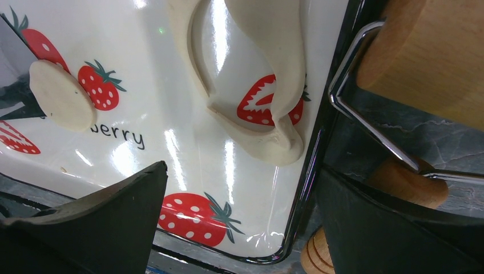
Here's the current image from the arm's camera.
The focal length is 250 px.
For the pale cream round dumpling wrapper, what's the left/right correction for the gripper? Roughly 13.3 centimeters to the left for the pale cream round dumpling wrapper.
Advance the TCP 10 centimeters along its approach direction: would it remain short of the pale cream round dumpling wrapper? Write 1 for yes and 0 for no. 0
